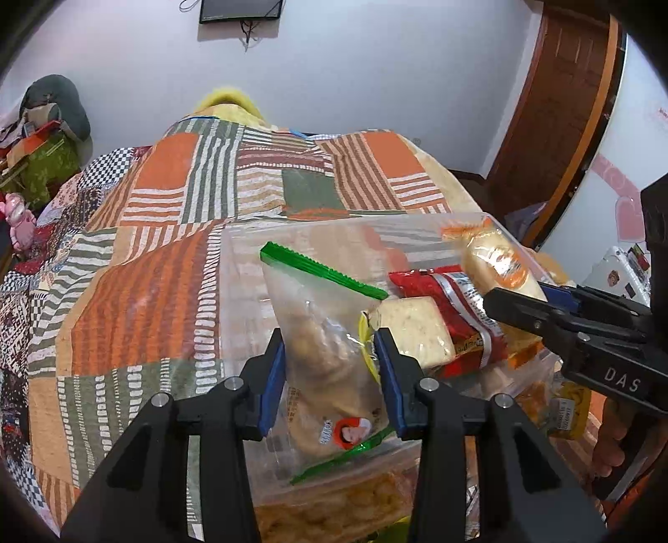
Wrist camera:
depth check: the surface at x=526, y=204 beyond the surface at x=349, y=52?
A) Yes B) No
A
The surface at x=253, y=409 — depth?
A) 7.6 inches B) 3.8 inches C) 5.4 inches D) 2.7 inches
D
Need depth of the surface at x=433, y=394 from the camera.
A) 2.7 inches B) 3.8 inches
A
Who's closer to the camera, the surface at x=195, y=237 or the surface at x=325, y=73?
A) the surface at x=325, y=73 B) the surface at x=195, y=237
B
